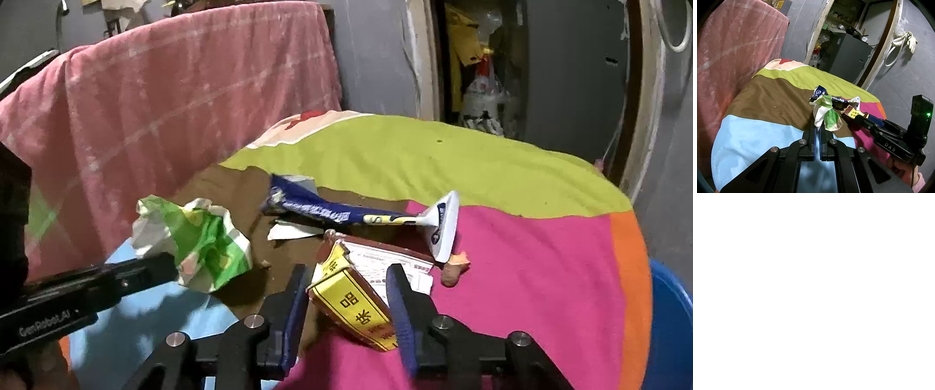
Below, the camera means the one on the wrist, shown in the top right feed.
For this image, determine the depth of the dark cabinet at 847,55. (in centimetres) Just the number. 103.0
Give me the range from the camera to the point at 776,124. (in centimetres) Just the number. 13.3
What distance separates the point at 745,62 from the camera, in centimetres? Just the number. 19.1
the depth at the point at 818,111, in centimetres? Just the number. 10.8
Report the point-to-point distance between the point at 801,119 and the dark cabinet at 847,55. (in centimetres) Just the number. 114.8
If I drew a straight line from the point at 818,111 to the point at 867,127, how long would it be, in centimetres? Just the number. 10.3
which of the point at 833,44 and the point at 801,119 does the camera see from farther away point at 833,44
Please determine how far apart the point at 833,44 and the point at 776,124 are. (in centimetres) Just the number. 132.9
